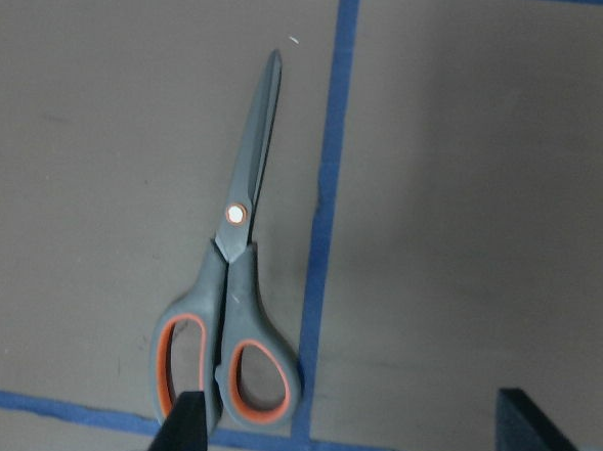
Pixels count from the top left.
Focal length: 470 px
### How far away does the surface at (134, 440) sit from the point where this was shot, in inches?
10.2 inches

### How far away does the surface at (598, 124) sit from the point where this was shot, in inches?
8.8 inches

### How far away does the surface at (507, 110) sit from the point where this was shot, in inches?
9.0 inches

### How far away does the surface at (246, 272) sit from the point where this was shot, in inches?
9.5 inches

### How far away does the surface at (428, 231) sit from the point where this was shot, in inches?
9.3 inches

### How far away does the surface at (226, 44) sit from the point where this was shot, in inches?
9.4 inches

